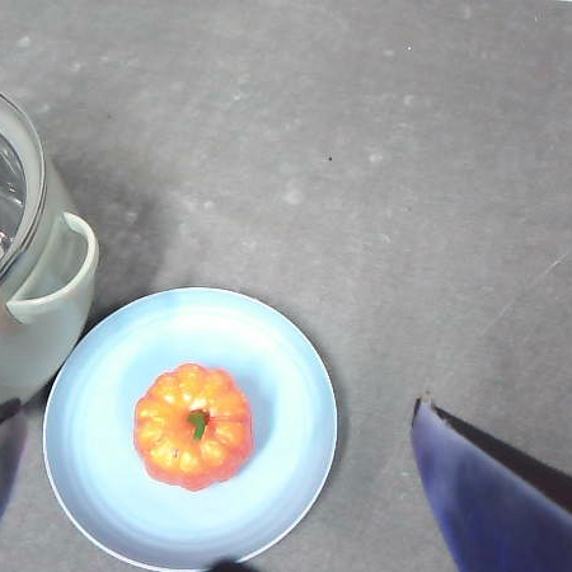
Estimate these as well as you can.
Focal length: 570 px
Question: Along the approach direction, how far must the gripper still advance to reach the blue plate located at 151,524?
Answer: 18.4 centimeters

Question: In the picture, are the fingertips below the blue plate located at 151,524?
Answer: no

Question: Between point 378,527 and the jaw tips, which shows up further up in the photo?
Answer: the jaw tips

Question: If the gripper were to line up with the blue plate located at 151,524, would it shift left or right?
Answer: left

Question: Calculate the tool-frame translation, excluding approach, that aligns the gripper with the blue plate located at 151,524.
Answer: 4.4 centimeters left, 20.0 centimeters down

